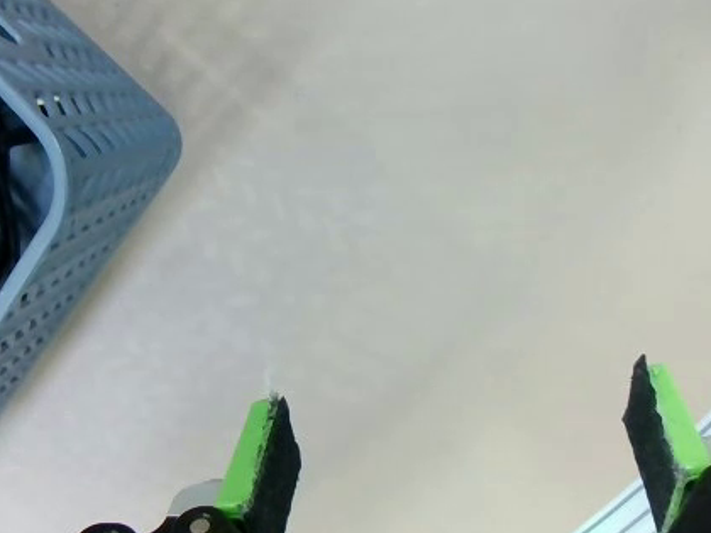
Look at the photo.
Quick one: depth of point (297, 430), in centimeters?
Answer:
31.8
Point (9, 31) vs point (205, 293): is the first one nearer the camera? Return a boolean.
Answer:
True
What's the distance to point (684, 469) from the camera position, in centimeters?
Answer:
9.5
